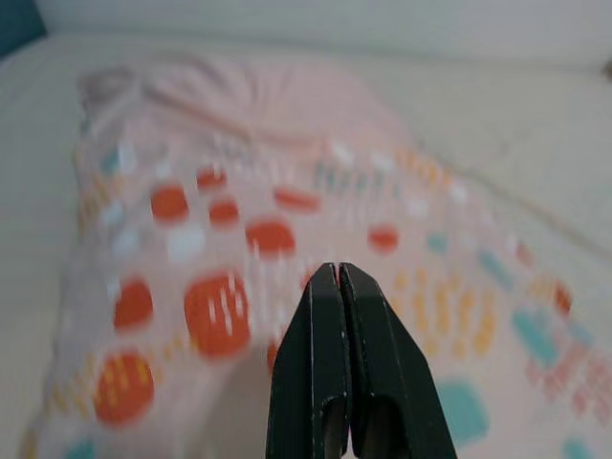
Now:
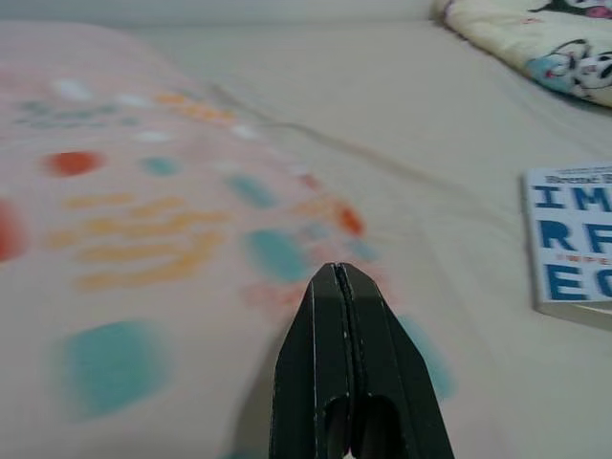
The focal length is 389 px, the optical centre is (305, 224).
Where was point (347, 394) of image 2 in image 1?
on the gripper
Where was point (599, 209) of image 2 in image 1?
out of view
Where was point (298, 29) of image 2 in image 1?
[462, 70]
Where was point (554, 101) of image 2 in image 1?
out of view
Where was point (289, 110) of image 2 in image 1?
[466, 157]
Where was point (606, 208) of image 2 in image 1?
out of view
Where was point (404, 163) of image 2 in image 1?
[588, 231]
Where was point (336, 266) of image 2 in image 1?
on the gripper
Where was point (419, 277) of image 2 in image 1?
out of view
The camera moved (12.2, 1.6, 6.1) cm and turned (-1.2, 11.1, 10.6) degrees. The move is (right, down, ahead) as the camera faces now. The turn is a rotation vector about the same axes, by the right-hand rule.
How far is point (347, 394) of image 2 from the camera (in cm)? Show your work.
In image 1: it moves with the camera, so can't triangulate
Depth by eye ≈ 6.5 cm
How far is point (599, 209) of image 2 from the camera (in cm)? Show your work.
In image 1: out of view, so can't triangulate
Depth by eye ≈ 36.3 cm
